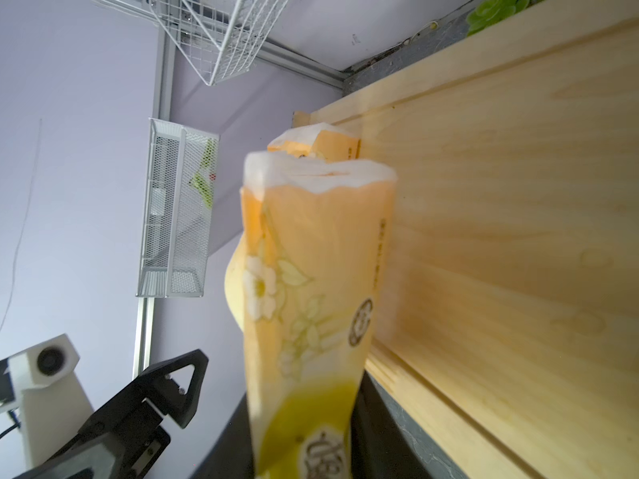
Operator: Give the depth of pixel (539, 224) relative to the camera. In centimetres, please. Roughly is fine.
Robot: 10
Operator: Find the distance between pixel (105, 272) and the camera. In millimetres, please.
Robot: 510
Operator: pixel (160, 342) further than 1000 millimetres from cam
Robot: No
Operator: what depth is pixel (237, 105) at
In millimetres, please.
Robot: 572
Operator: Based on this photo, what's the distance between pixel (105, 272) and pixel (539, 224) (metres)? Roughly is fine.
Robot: 0.65
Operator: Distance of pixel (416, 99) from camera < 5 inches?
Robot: No
